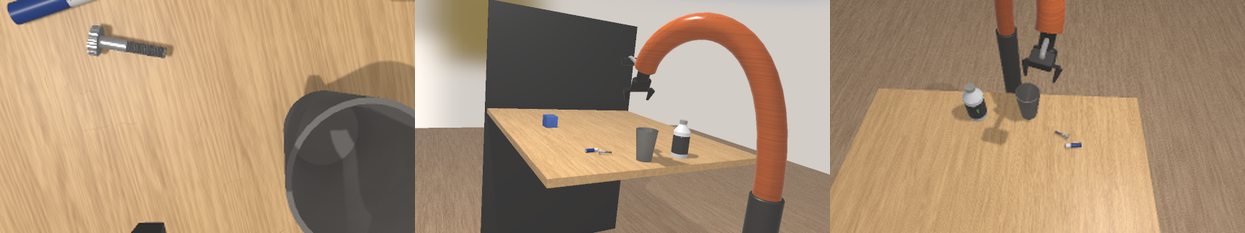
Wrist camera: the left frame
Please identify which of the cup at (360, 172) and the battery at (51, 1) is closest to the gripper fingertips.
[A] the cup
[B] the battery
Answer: A
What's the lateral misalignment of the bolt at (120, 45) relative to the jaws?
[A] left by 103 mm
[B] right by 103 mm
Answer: A
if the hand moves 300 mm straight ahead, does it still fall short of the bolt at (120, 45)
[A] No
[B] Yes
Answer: A
